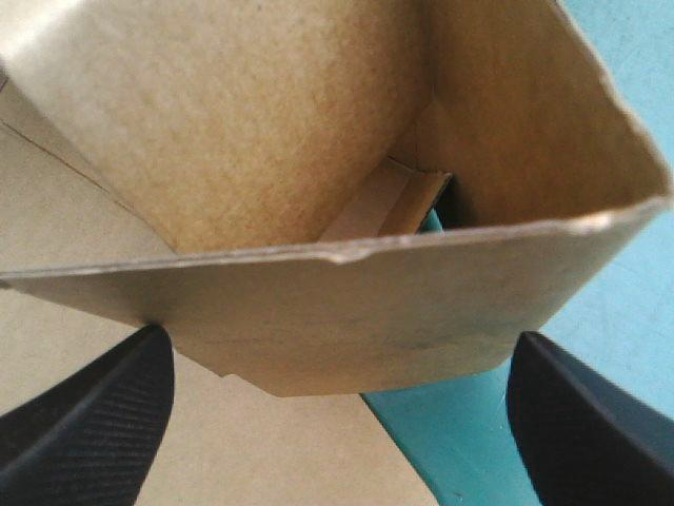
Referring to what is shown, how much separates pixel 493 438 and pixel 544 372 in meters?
0.15

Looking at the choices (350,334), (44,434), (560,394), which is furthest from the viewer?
(350,334)

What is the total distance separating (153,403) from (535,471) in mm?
80

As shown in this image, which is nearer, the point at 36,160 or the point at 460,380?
the point at 460,380

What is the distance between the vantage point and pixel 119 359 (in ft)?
0.33

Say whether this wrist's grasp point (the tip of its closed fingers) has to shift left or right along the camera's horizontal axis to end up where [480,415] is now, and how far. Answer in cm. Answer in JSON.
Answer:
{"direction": "right", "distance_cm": 6.4}

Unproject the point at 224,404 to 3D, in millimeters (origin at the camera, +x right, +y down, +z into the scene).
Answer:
(-55, 87, 259)

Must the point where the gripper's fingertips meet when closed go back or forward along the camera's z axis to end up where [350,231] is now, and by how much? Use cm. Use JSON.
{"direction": "forward", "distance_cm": 14.0}

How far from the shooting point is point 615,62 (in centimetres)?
26.5

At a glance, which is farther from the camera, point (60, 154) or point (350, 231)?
point (60, 154)

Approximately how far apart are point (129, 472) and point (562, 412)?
8.3 cm

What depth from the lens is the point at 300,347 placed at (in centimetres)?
13.9

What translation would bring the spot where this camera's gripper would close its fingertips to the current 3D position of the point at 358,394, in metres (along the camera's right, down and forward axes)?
(0.010, 0.047, 0.126)

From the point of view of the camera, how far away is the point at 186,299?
103mm

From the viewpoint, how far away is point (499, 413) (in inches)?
9.21

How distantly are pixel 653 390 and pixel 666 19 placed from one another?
0.18m

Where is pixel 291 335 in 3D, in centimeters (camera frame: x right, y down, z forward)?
(-1.1, 2.6, 12.7)

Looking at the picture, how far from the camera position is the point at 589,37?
0.27 metres

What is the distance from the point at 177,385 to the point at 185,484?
0.05 meters

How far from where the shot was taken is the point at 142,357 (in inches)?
4.08

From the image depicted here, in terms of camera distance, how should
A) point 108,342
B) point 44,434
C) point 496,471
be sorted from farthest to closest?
point 108,342
point 496,471
point 44,434

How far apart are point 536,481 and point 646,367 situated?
0.15m

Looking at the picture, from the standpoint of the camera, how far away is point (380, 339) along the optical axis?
0.13m

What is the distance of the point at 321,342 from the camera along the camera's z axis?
134 millimetres

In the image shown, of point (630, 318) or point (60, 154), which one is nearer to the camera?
point (630, 318)

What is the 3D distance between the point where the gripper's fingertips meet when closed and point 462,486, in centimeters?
14.4

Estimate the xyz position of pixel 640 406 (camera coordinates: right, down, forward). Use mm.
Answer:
(51, 30, 88)
